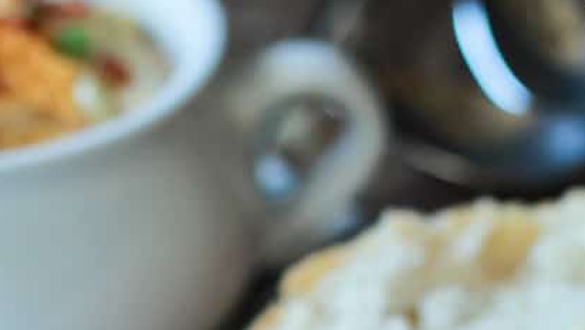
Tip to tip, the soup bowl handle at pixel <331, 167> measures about 5 cm.
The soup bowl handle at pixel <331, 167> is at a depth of 67 cm.
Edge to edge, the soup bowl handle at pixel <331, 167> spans 3 cm.
